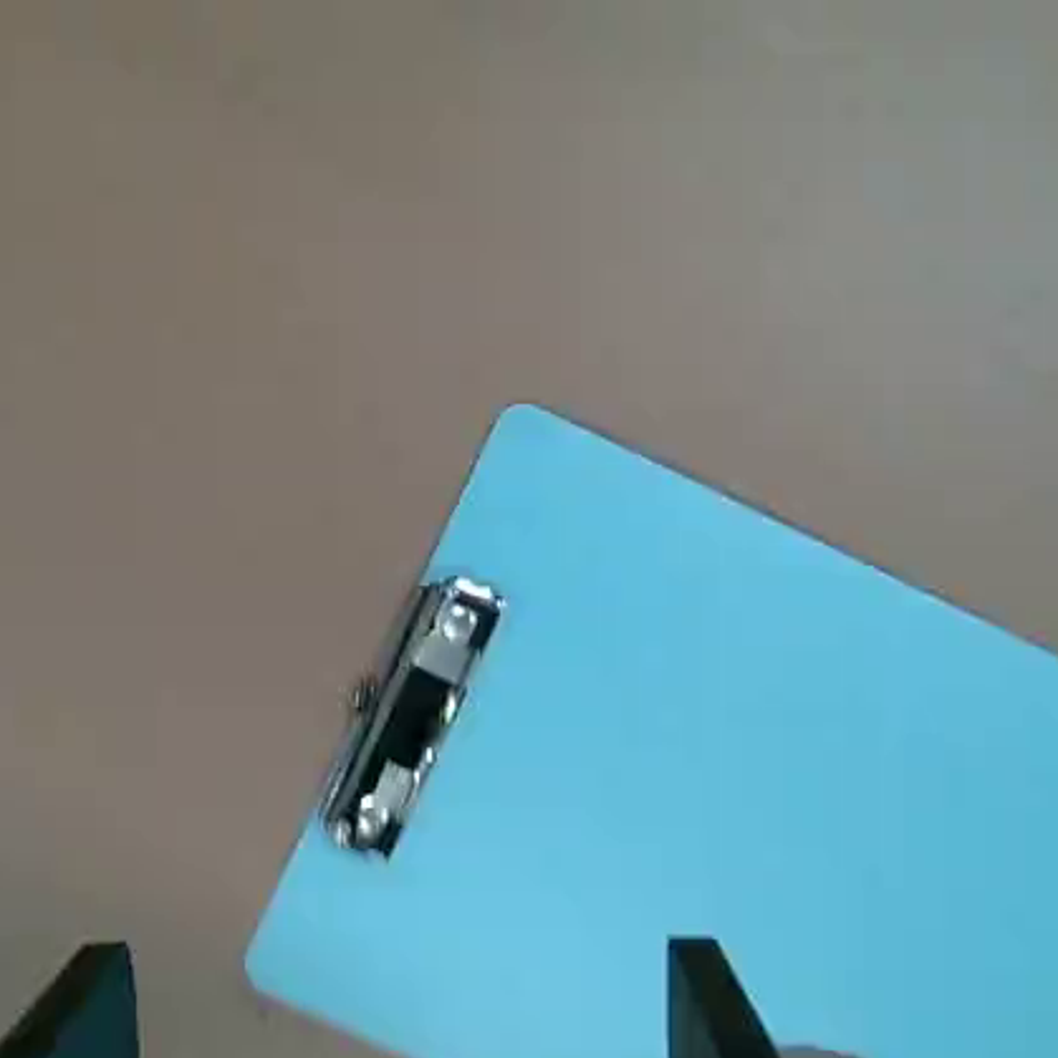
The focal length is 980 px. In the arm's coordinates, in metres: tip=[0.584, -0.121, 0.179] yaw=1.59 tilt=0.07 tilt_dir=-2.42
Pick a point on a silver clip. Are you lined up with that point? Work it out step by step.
Silver clip: at (405, 705)
Spot straight below the gripper: (464, 740)
Offset right in the image ≈ -0.020 m
Offset up in the image ≈ 0.012 m
Image right, in the arm's axes = (cos(yaw), sin(yaw)) = (cos(1.59), sin(1.59)) = (-0.019, 1.000)
Image up, in the arm's axes = (-sin(yaw), cos(yaw)) = (-1.000, -0.019)
Move = offset right × image right + offset up × image up = -0.020 × (-0.019, 1.000) + 0.012 × (-1.000, -0.019) = (-0.012, -0.020) m
Target = tip + move = (0.584, -0.121) + (-0.012, -0.020) = (0.572, -0.141) m
Distance to move = √((-0.012)² + (-0.020)²) = 0.023 m
Lined up (within 0.02 m)? 0.023 ≥ 0.02, so no
